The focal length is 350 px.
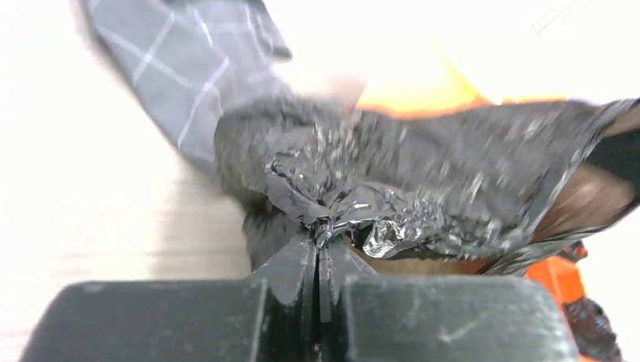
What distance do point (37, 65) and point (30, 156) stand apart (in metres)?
0.129

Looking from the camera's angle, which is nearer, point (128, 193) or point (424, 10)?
point (128, 193)

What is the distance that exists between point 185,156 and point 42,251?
17.5 centimetres

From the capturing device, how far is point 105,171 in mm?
384

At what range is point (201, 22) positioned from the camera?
20.68 inches

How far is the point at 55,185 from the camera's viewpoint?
0.355m

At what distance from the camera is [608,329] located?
0.492 m

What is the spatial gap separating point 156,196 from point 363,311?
0.409m

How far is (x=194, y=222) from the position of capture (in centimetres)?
39.9

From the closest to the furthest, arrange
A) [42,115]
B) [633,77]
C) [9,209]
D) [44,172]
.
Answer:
[9,209] → [44,172] → [42,115] → [633,77]

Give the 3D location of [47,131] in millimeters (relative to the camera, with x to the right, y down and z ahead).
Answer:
(-297, -54, 379)

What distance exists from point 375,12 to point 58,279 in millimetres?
714

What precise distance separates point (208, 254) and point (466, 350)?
389mm

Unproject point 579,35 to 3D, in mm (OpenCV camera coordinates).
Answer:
(577, -323, 762)

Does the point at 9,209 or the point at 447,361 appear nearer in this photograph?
the point at 447,361

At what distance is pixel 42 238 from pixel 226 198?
18.4 centimetres

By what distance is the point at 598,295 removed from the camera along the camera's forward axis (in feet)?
2.234

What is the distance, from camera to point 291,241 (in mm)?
117

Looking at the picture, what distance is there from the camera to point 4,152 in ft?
1.148

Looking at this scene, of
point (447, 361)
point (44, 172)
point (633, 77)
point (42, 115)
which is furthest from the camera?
point (633, 77)

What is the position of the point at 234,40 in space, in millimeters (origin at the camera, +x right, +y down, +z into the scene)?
(-135, -221, 550)

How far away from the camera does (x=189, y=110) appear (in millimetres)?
445

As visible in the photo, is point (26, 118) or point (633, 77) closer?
point (26, 118)
